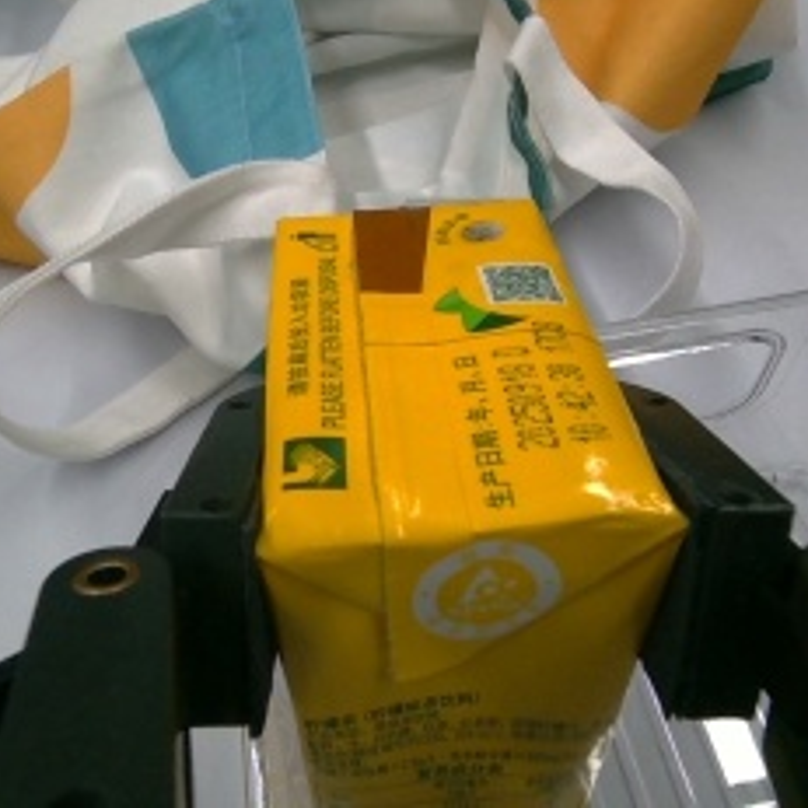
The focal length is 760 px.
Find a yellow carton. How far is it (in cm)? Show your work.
Pixel: (473, 536)
Edge pixels: (266, 507), (668, 501)
Span in pixels = √((668 - 266)² + (507 - 501)²) = 402 px
Actual span ≈ 3.6 cm
Distance from the camera = focal length · actual span / span in pixels = 760 · 3.6 / 402 = 6.8 cm
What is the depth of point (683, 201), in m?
0.222
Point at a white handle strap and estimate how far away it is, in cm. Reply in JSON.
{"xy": [225, 208], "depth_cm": 20.4}
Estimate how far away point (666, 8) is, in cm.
27.0
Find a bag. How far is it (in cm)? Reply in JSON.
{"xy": [236, 99], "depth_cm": 24.1}
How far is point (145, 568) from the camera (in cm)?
6.7
